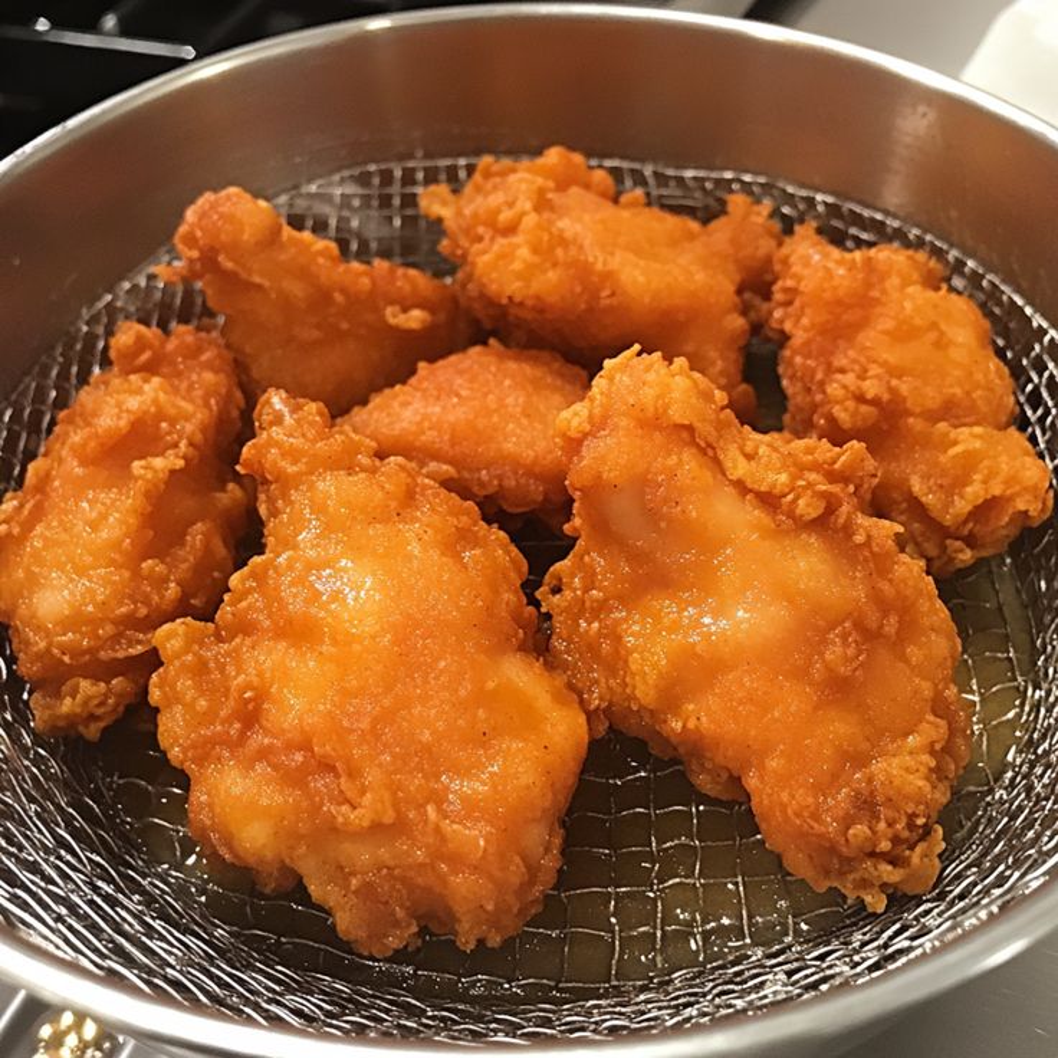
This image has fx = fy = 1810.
Q: Set the gripper width for the fried chicken piece at x=371, y=702: how wide is it?
(A) 7 cm
(B) 3 cm
A: (A)
Q: Let me know the depth of the fried chicken piece at x=371, y=702.
(A) 23 cm
(B) 33 cm
A: (B)
